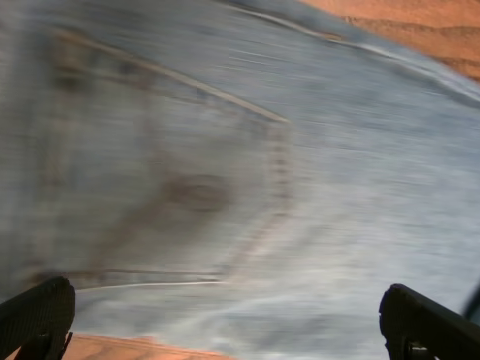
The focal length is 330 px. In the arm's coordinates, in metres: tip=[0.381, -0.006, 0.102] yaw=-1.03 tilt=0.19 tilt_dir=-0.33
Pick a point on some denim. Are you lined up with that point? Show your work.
Denim: at (210, 155)
Spot straight below the gripper: (202, 176)
Error right in the image: about 0.005 m
Error up in the image: about 0.012 m
Image right, in the arm's axes = (cos(yaw), sin(yaw)) = (cos(-1.03), sin(-1.03)) = (0.515, -0.857)
Image up, in the arm's axes = (-sin(yaw), cos(yaw)) = (0.857, 0.515)
Move = error right * image right + error up * image up = 0.005 * (0.515, -0.857) + 0.012 * (0.857, 0.515) = (0.013, 0.002) m
Goal = tip + move = (0.381, -0.006) + (0.013, 0.002) = (0.394, -0.004) m
Distance to move = sqrt(0.013^2 + 0.002^2) = 0.013 m
Lined up (within 0.02 m)? 0.013 < 0.02, so yes
